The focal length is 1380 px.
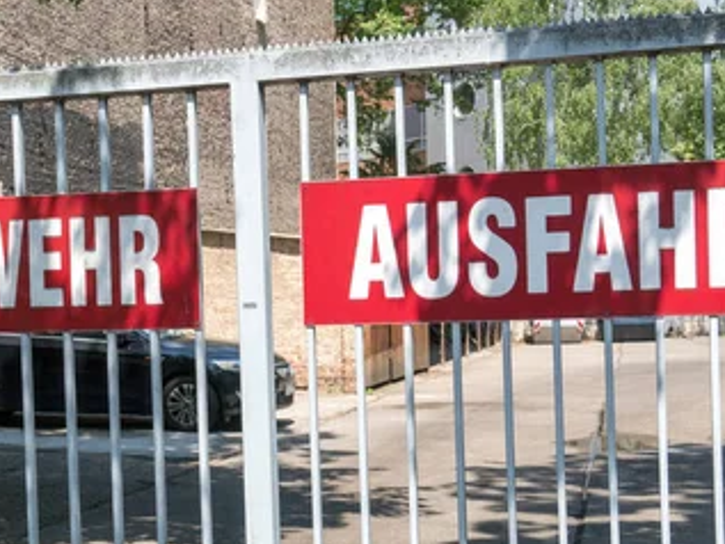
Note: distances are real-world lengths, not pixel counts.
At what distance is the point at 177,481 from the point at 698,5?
28.0 metres

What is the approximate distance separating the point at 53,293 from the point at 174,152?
76.0ft

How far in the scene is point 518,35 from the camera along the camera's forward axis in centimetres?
429

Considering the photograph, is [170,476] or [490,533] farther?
[170,476]

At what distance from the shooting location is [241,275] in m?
4.52

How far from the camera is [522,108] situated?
3686cm

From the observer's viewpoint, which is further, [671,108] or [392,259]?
[671,108]

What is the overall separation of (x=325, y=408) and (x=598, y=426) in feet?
17.7

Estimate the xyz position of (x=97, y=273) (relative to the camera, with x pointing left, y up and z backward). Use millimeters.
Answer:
(890, -3, -4583)

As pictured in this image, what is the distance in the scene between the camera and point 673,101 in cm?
3348

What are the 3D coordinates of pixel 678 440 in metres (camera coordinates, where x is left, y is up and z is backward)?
(-3.31, -1.77, -14.53)

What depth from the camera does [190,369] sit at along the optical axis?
54.5 feet

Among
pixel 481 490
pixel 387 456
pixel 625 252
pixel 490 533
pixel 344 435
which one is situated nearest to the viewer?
pixel 625 252

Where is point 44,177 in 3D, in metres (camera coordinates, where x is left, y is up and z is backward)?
(5.25, 1.57, -22.60)

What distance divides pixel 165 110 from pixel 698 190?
2409 centimetres

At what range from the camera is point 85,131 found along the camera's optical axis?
77.9ft

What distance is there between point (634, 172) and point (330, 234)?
0.97 metres

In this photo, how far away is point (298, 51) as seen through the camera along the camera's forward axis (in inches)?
174

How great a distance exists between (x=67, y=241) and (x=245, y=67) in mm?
840

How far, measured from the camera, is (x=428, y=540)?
9211 millimetres

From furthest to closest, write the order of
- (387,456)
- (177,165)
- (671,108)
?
(671,108) → (177,165) → (387,456)

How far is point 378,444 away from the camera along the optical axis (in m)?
15.2

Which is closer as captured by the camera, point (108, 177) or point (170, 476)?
point (108, 177)
